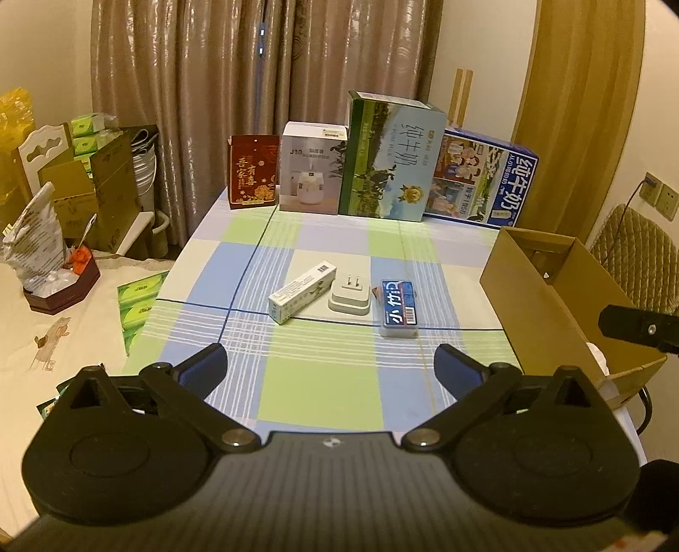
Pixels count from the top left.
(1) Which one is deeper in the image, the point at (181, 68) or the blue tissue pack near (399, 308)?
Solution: The point at (181, 68)
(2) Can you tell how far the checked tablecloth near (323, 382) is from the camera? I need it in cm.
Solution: 37.6 cm
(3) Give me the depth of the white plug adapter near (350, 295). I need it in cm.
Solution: 47.0 cm
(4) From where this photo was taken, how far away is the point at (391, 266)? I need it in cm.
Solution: 58.5 cm
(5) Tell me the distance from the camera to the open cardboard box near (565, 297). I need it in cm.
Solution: 53.9 cm
